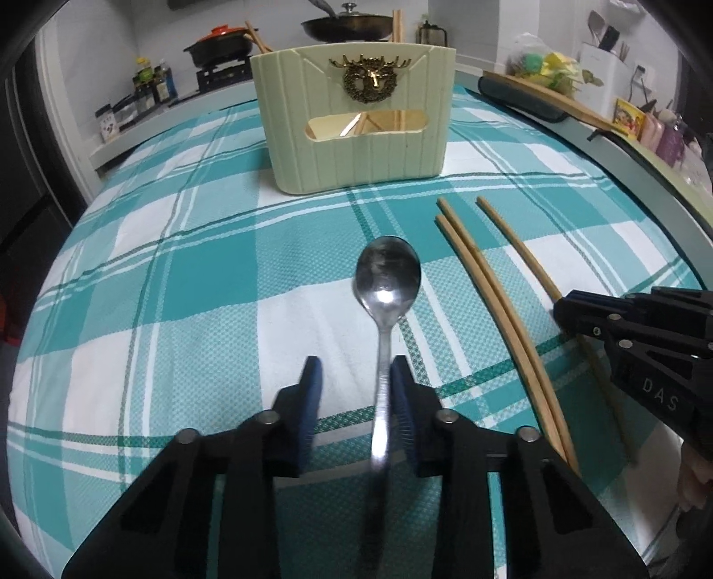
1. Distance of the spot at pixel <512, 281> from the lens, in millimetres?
Approximately 154 millimetres.
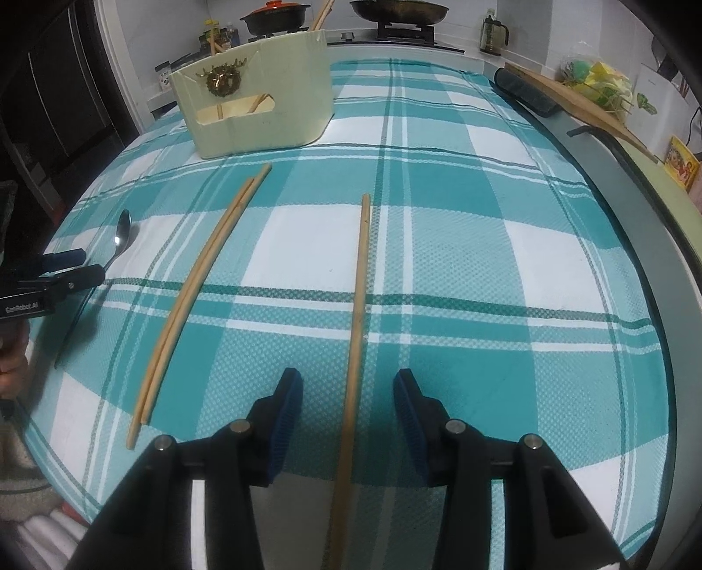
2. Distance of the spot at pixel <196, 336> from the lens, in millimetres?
Approximately 143 millimetres.
